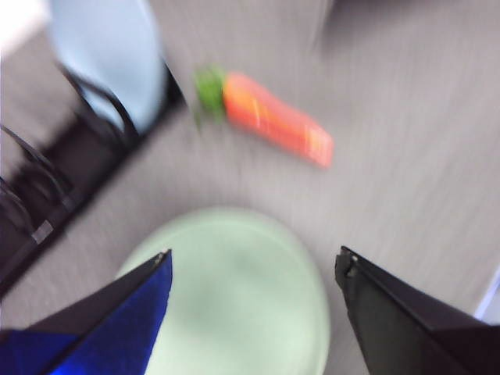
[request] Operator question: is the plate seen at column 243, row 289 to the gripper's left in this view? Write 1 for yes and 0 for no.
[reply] 1
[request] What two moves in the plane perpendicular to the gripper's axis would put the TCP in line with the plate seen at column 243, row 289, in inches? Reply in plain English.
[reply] Aligning the claw with the plate seen at column 243, row 289 in the end effector's frame takes 0.4 inches to the left and 5.1 inches down.
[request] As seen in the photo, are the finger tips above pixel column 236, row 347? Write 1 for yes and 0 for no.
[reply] 1.
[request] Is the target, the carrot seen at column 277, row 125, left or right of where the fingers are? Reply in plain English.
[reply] Relative to the end effector, the carrot seen at column 277, row 125 falls on the right.
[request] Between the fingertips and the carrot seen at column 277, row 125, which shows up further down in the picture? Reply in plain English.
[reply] In the picture, the fingertips appear further down.
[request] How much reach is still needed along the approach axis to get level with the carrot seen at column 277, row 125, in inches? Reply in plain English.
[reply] Counting only the direction the gripper points, the carrot seen at column 277, row 125 is ahead of the jaw tips by 10.9 inches.
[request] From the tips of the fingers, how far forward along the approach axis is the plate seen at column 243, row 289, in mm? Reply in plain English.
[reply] The fingertips would come level with the plate seen at column 243, row 289 after a forward move of 158 millimeters.
